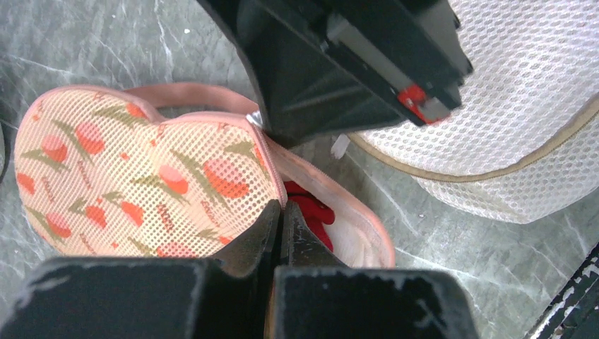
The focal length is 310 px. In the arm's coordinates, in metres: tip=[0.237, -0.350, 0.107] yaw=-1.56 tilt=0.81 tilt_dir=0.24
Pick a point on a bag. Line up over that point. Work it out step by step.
Bag: pixel (144, 183)
Going straight down, the gripper lands at: (301, 195)
Error right in the picture ≈ -0.096 m
Error up in the picture ≈ 0.005 m
Picture right, in the arm's axes = (cos(yaw), sin(yaw)) = (cos(-1.56), sin(-1.56)) = (0.011, -1.000)
Picture up, in the arm's axes = (-sin(yaw), cos(yaw)) = (1.000, 0.011)
Move = error right * picture right + error up * picture up = -0.096 * (0.011, -1.000) + 0.005 * (1.000, 0.011) = (0.004, 0.096) m
Goal = tip + move = (0.237, -0.350) + (0.004, 0.096) = (0.241, -0.254) m
Distance to move = sqrt(0.004^2 + 0.096^2) = 0.096 m
Lined up already (within 0.02 m)? 0.096 >= 0.02, so no
